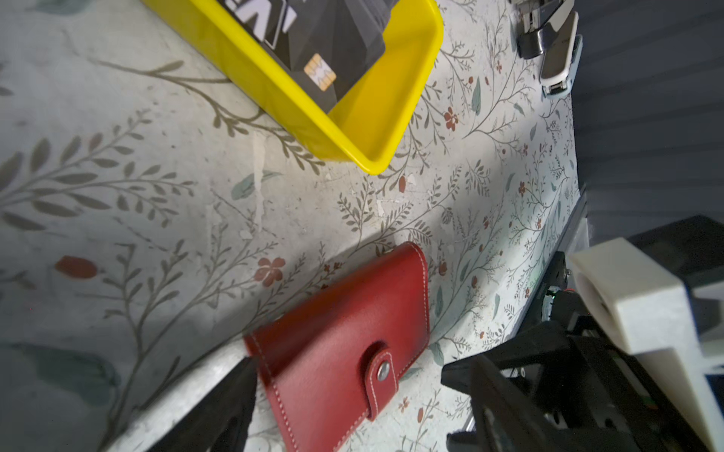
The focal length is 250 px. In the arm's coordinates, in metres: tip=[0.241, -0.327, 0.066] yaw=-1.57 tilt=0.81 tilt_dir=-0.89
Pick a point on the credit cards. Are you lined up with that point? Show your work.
Credit cards: at (333, 42)
Where the gripper would land if lowered vertically: (331, 349)
Gap right in the image ≈ -0.008 m
Gap up in the image ≈ 0.115 m
Image right, in the arm's axes = (cos(yaw), sin(yaw)) = (cos(-1.57), sin(-1.57)) = (0.001, -1.000)
Image up, in the arm's axes = (-sin(yaw), cos(yaw)) = (1.000, 0.001)
Move = gap right × image right + gap up × image up = -0.008 × (0.001, -1.000) + 0.115 × (1.000, 0.001) = (0.115, 0.008) m
Goal = tip + move = (0.241, -0.327) + (0.115, 0.008) = (0.356, -0.319) m
Length of the move = √(0.115² + 0.008²) = 0.115 m
Lined up (within 0.02 m)? 0.115 ≥ 0.02, so no
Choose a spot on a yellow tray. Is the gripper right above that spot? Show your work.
Yellow tray: at (391, 129)
Where the gripper would land if lowered vertically: (331, 349)
Gap right in the image ≈ 0.022 m
Gap up in the image ≈ 0.091 m
Image right, in the arm's axes = (cos(yaw), sin(yaw)) = (cos(-1.57), sin(-1.57)) = (0.001, -1.000)
Image up, in the arm's axes = (-sin(yaw), cos(yaw)) = (1.000, 0.001)
Move = gap right × image right + gap up × image up = 0.022 × (0.001, -1.000) + 0.091 × (1.000, 0.001) = (0.091, -0.022) m
Goal = tip + move = (0.241, -0.327) + (0.091, -0.022) = (0.332, -0.349) m
Length of the move = √(0.091² + (-0.022)²) = 0.094 m
Lined up (within 0.02 m)? 0.094 ≥ 0.02, so no
